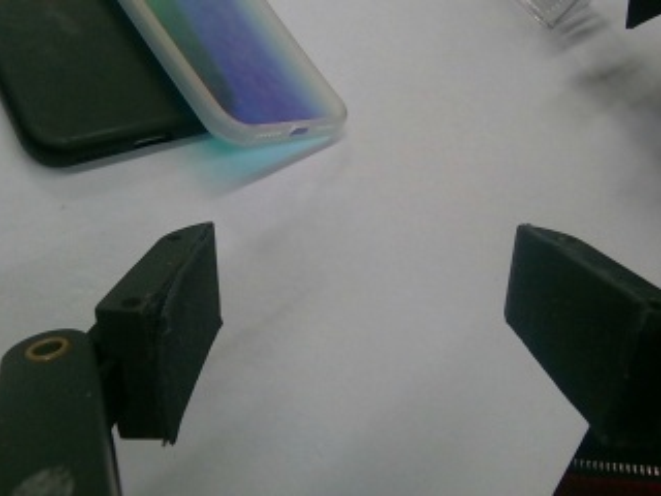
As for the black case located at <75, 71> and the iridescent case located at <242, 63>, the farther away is the iridescent case.
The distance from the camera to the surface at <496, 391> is eighteen centimetres.
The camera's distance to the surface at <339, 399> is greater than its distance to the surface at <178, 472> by three centimetres.
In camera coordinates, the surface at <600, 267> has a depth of eight centimetres.
